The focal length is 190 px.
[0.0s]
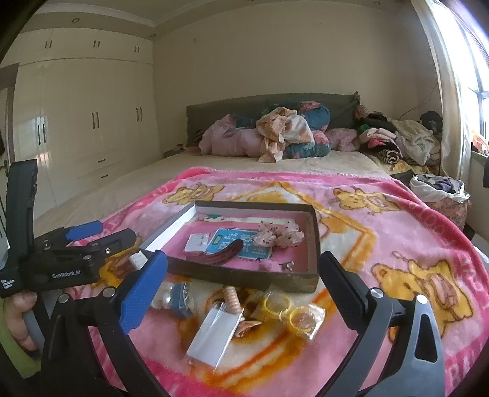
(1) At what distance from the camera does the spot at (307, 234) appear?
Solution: 36.0 cm
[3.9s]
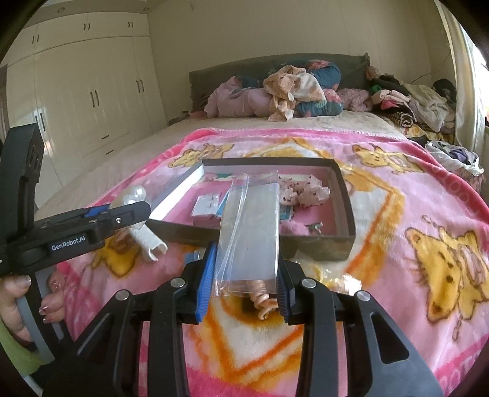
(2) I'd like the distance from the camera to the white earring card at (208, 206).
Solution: 30.3 cm
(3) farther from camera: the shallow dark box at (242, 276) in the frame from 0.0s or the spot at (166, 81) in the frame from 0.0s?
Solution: The spot at (166, 81) in the frame from 0.0s
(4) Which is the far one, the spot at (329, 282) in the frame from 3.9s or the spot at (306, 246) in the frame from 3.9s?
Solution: The spot at (306, 246) in the frame from 3.9s
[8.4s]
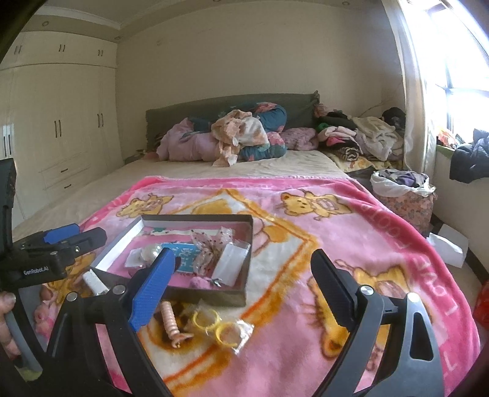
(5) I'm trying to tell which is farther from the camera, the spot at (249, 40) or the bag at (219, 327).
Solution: The spot at (249, 40)
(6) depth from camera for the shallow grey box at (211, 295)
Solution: 23.0 cm
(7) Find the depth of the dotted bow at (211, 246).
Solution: 33.9 cm
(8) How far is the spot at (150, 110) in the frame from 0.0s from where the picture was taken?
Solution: 251.1 cm
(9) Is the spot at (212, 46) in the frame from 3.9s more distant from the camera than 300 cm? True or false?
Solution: False
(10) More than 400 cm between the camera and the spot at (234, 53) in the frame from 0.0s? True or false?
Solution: False
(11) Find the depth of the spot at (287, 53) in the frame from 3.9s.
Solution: 161.4 cm
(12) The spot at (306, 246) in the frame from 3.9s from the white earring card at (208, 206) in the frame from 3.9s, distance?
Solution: 17.4 cm
